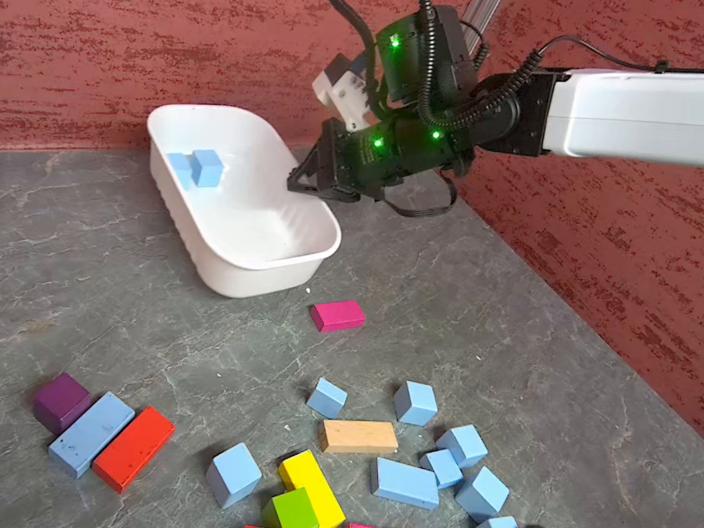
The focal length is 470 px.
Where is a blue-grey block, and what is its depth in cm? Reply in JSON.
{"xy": [402, 483], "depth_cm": 42.1}
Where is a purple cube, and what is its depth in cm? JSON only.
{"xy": [61, 402], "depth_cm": 35.3}
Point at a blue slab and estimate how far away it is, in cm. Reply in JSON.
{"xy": [107, 417], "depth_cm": 37.2}
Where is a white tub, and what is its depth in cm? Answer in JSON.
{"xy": [259, 235], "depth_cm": 56.6}
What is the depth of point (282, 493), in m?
0.394
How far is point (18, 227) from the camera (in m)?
0.485
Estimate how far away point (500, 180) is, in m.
0.861
